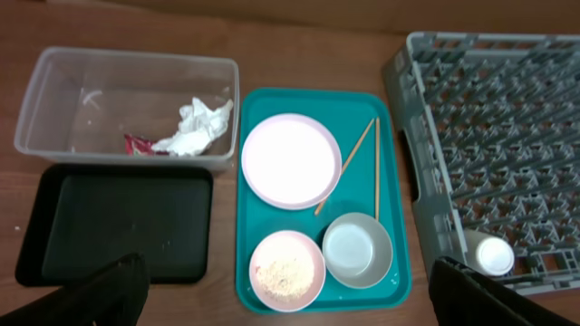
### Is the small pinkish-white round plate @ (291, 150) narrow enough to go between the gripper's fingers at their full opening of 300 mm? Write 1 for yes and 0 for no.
1

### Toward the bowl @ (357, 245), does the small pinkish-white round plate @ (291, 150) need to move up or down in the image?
down

